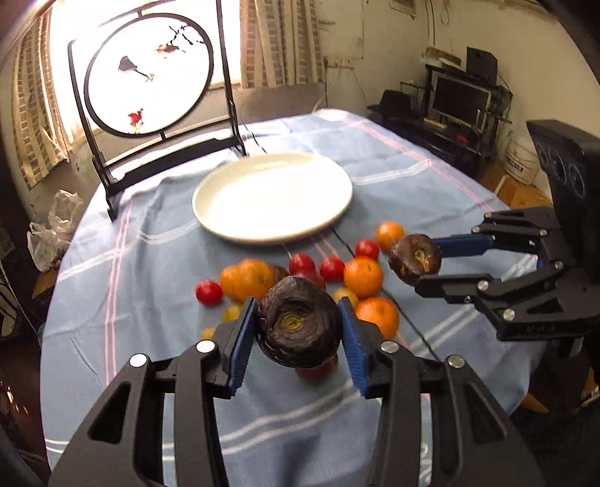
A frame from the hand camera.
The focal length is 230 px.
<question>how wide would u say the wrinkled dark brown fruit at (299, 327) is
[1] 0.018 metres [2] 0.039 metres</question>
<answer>[2]</answer>
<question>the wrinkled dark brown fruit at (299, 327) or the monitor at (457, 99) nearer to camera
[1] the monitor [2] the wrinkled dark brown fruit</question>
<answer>[2]</answer>
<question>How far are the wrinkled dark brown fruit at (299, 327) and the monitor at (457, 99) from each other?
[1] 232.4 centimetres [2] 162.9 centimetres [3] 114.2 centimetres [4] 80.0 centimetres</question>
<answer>[2]</answer>
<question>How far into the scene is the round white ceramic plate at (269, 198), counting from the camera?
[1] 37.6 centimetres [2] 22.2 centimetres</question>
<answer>[1]</answer>
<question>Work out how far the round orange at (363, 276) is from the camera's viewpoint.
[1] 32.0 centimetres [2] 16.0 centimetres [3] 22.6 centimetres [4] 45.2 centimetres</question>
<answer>[3]</answer>
